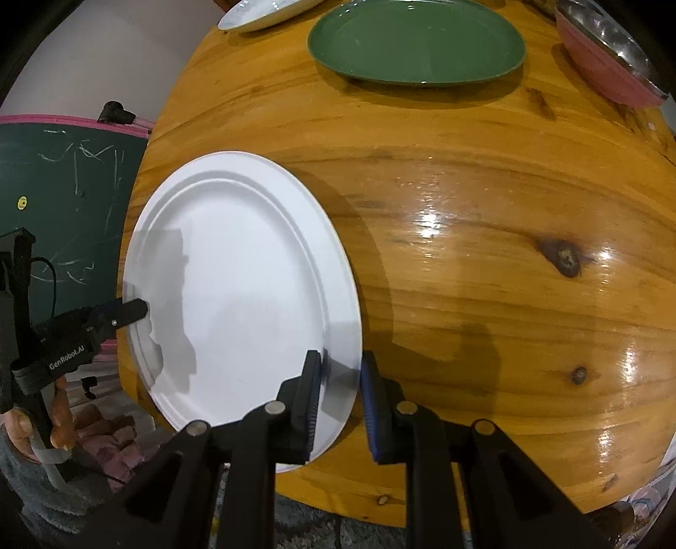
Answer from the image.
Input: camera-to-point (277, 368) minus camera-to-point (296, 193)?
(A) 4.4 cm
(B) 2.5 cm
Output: B
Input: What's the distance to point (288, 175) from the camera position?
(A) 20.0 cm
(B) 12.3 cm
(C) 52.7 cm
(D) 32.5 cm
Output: B
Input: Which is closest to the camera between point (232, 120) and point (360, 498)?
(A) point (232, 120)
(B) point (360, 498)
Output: B
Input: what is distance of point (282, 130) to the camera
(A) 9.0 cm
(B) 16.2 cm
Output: B
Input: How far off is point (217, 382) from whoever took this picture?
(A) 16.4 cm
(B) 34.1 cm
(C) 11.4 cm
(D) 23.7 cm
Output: A
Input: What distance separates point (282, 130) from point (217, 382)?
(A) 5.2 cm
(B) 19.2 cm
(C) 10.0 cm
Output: B
